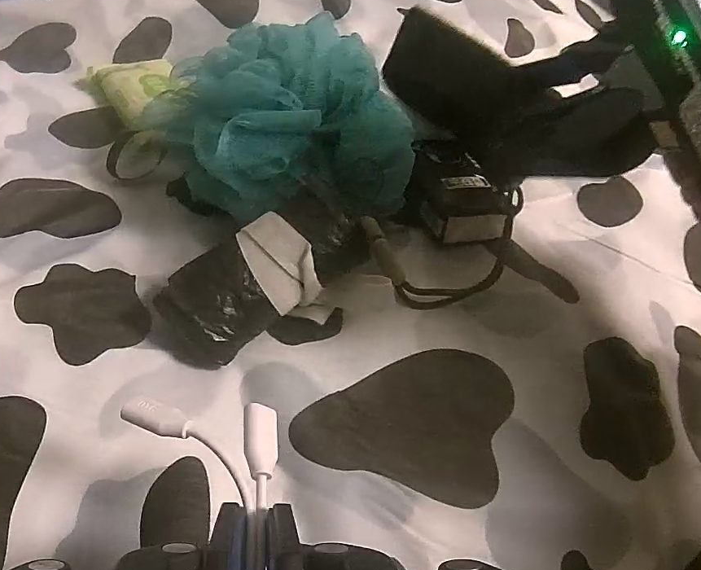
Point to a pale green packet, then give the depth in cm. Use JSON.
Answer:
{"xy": [132, 85], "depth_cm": 36.7}

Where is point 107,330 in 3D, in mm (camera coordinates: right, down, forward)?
(-108, 18, 255)

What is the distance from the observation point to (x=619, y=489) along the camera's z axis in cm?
26.0

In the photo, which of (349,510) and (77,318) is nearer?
(349,510)

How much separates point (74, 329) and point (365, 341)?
0.133 meters

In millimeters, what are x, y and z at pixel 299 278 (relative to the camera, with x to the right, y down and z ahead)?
(-22, -3, 256)

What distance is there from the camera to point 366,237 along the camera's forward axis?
0.276 m

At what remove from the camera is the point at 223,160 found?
26.8 centimetres

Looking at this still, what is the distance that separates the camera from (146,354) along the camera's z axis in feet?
0.828

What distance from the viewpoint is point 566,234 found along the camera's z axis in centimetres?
36.3

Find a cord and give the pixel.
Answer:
[429,293]

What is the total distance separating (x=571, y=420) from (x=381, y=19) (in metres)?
0.360

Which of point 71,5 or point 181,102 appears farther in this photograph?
point 71,5

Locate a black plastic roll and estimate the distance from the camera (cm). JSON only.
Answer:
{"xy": [229, 293], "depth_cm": 25.1}

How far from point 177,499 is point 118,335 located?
0.084m

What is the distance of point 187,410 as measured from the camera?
0.781 feet

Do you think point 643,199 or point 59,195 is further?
point 643,199

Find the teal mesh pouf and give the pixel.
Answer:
(295, 107)

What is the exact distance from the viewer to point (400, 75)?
1.053 feet

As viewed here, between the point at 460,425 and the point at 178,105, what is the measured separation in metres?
0.206

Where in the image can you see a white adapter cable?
(253, 456)

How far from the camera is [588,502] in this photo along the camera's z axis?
0.253 metres
